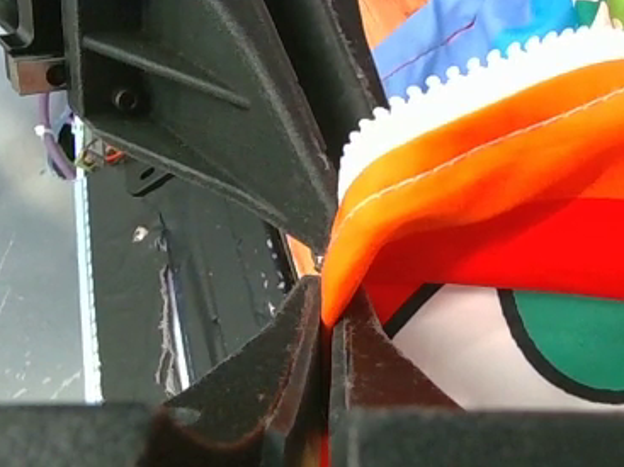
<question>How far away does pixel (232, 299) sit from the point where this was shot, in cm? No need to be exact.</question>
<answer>About 34 cm from the camera.</answer>
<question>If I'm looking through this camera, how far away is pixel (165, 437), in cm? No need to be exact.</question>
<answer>Its depth is about 4 cm.</answer>
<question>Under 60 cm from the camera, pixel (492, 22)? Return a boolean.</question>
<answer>true</answer>
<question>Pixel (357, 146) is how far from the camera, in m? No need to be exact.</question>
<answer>Close to 0.13 m.</answer>
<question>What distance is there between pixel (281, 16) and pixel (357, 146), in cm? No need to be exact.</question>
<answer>That's roughly 4 cm.</answer>
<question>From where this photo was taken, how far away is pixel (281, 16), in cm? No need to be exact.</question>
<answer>It's about 15 cm away.</answer>
